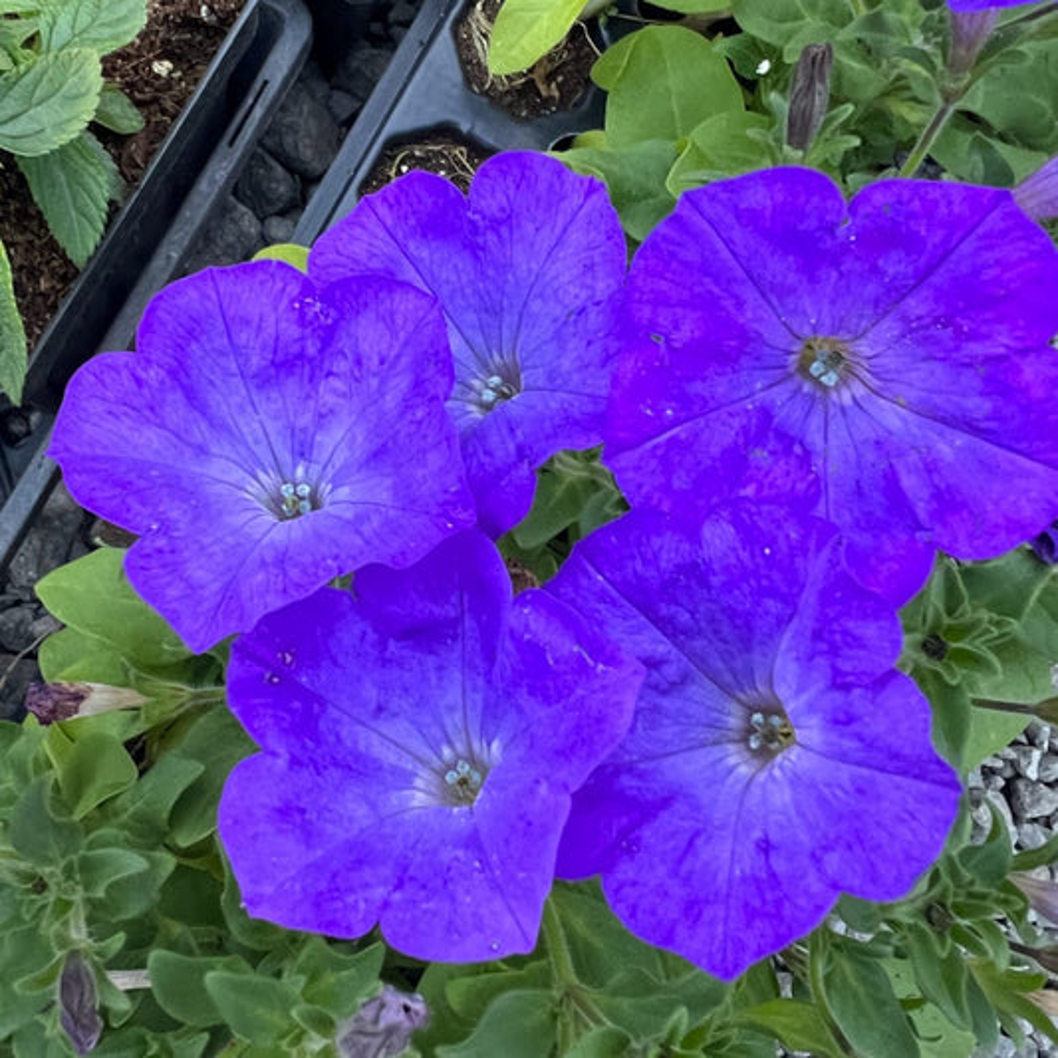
Operator: I need to know which is nearer the camera, the spot at column 608, row 656 or the green leaf near column 110, row 610.
Robot: The spot at column 608, row 656
Operator: Okay, the spot at column 1041, row 96 versus the spot at column 844, row 798: which one's closer to the camera?
Robot: The spot at column 844, row 798
Operator: How far into the scene is the flower bud near column 808, row 96, counting from the camera (metres)?
Robot: 0.371 meters
Operator: Guess how far the purple petunia flower near column 751, row 739 is from the lens. Answer in metres.
Robot: 0.339 meters
Operator: Distance between the purple petunia flower near column 751, row 739 and the green leaf near column 110, row 610 please
Answer in metres.
Robot: 0.149 meters
Operator: Give an estimate of the distance between the spot at column 1041, row 96 and the flower bud near column 808, row 96. Answer in metres.
Robot: 0.101 meters
Operator: From the camera, how far is the spot at column 614, row 854 (metres)?
Robot: 0.323 meters
